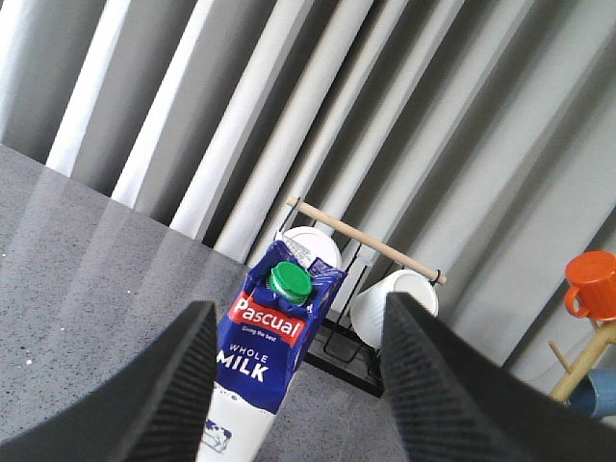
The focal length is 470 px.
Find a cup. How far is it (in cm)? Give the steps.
Position in the image: (591, 271)
Edges: (590, 251), (590, 318)
Span in the image = 318 - 251 = 67 px
Physical span: about 9.2 cm
Distance = focal length * physical span / span in the image = 470 * 9.2 / 67 = 64.5 cm
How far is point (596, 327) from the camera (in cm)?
70.2
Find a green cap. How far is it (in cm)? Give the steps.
Position in the image: (290, 279)
Edges: (272, 269), (309, 293)
Span in the image = sqrt((309 - 272)^2 + (293 - 269)^2) = 44 px
Physical span: about 3.1 cm
Distance = focal length * physical span / span in the image = 470 * 3.1 / 44 = 33.1 cm
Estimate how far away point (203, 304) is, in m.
0.110
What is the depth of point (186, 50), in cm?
74.7
